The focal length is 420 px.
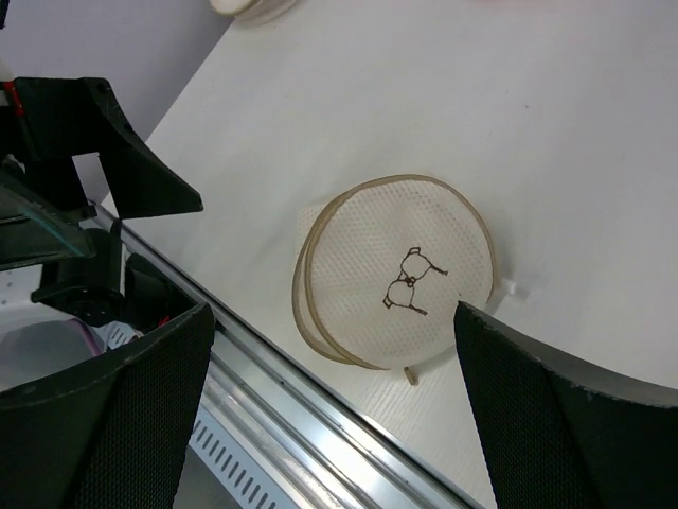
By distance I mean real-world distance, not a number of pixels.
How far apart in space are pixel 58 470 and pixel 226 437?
39.4 cm

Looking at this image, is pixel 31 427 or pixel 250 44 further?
pixel 250 44

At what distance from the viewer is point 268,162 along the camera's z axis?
1.796 feet

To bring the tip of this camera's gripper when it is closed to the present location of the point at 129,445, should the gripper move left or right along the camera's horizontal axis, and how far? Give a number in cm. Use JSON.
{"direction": "left", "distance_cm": 4.3}

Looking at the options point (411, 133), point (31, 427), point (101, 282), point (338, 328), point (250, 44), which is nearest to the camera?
point (31, 427)

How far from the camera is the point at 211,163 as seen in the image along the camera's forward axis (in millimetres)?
597

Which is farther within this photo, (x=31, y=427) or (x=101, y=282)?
(x=101, y=282)

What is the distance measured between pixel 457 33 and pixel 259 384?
0.465 m

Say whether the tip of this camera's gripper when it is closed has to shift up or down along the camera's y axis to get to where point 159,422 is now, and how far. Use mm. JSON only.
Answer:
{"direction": "down", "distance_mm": 21}

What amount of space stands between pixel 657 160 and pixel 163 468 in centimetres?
42.4

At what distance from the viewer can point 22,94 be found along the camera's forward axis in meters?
0.252

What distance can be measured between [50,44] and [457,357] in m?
0.688

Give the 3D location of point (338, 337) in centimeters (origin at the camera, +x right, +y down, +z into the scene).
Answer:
(0.1, 6.7, 33.7)

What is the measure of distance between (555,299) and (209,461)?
0.368 m

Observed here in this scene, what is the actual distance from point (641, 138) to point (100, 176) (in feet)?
2.481

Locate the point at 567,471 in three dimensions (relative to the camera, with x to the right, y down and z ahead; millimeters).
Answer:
(43, 40, 76)

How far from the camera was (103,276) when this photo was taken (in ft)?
1.332

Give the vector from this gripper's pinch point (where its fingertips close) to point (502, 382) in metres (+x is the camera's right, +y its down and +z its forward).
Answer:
(0.044, 0.012, -0.043)

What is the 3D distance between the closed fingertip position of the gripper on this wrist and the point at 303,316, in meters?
0.199

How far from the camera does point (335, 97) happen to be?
54.1cm

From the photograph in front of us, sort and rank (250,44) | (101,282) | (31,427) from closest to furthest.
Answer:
(31,427) → (101,282) → (250,44)

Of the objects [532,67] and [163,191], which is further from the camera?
[532,67]

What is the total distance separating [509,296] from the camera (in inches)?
14.19

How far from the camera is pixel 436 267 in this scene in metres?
0.339

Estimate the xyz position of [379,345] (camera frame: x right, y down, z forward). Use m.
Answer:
(0.035, 0.074, 0.340)

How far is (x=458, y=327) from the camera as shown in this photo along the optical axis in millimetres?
145

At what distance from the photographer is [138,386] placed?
0.306ft
